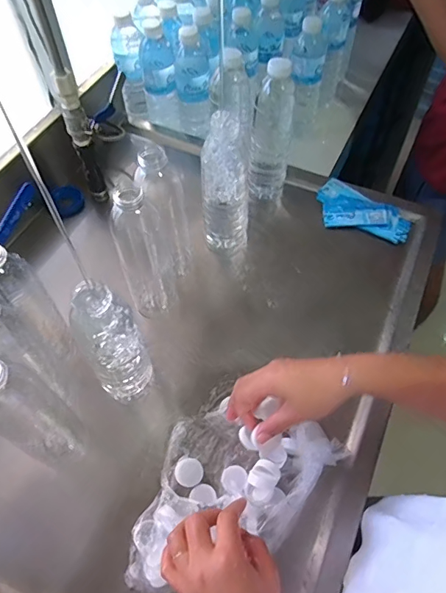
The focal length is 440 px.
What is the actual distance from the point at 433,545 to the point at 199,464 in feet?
0.89

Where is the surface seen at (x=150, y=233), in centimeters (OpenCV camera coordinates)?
(-9.2, -8.0, 56.8)

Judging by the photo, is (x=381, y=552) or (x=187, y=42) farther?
(x=187, y=42)

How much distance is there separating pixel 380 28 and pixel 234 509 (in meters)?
1.16

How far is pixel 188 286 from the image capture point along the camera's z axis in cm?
67.4

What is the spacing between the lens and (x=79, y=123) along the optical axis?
62.9cm

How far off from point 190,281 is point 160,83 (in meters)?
0.36

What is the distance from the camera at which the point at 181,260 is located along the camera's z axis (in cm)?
65.9

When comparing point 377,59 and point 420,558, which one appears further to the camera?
point 377,59

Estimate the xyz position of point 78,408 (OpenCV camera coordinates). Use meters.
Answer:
(-0.180, 0.141, 0.546)

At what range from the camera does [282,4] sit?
2.797ft

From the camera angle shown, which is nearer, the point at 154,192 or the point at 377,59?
the point at 154,192

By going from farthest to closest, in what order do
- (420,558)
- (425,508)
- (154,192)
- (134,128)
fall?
(134,128) > (154,192) > (425,508) > (420,558)

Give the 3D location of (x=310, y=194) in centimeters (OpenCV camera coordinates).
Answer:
(14.9, -17.2, 74.7)

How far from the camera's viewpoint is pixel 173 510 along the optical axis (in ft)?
1.51

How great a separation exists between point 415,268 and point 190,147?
45.7cm

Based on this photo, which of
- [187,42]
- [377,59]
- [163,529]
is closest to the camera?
[163,529]

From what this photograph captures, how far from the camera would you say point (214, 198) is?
59.4cm

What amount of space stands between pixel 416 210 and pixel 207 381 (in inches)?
17.39

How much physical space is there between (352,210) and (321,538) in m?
0.49

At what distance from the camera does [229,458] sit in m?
0.51

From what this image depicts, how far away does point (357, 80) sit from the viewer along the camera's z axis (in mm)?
998

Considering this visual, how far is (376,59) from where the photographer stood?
106.6 centimetres
